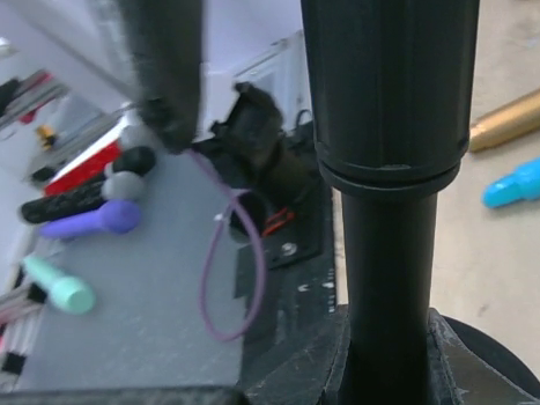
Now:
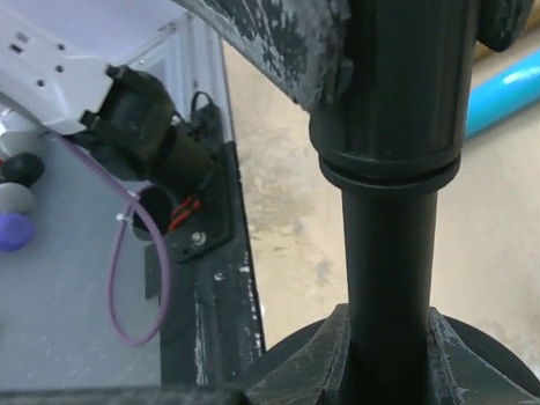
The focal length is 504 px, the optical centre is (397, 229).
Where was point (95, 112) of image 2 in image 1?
[222, 122]
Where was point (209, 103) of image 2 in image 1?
[311, 120]
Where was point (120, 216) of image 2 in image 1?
[219, 217]
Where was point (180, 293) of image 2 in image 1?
[267, 297]
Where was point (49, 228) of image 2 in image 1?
[154, 217]
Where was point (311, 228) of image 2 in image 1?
hidden
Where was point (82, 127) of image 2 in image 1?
[211, 135]
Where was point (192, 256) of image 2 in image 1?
[281, 264]
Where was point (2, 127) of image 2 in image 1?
[126, 121]
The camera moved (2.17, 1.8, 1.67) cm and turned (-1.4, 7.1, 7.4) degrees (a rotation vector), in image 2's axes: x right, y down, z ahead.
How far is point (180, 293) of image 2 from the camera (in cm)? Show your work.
Same point in image 1: (267, 297)
Lens distortion: small
Without the rotation = (267, 297) rotated by (1.4, -7.1, -7.4) degrees = (208, 308)
Disparity in x = 208 − 180 = 28 px
Pixels from centre = 208 − 397 = -189 px
Depth = (focal length × move right − pixels from centre × move ahead) / disparity = (504 × 2.17 − (-189) × 1.67) / 28 = (1093.68 − (-315.63)) / 28 = 1409.31 / 28 = 50.3 cm
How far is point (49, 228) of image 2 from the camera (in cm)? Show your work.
Same point in image 1: (154, 217)
Lens distortion: too large to triangulate
Estimated depth ≈ 64.3 cm
